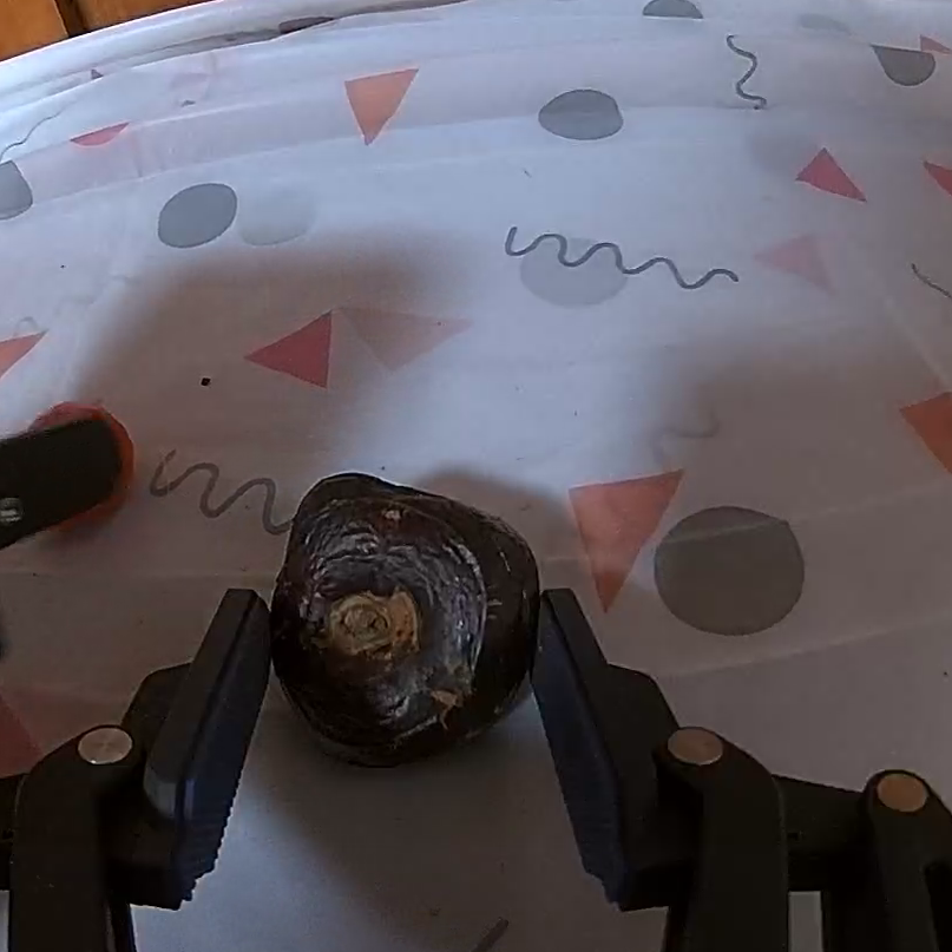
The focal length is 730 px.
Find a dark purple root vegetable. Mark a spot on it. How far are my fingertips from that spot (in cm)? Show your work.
Where the fingertips would meet: at (402, 613), depth ≈ 12.9 cm
Dark purple root vegetable: at (402, 630), depth ≈ 10.9 cm
Forward = object depth − fingertip depth = 10.9 − 12.9 = -2.0 cm
Right of the fingertips ≈ 0.0 cm
Down from the fingertips ≈ -0.3 cm
Straight-line distance = √(forward² + right² + down²) = √((-2.0)² + 0.0² + (-0.3)²) = 2.0 cm
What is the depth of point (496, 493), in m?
0.151
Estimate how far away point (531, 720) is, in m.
0.117
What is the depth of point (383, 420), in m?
0.171
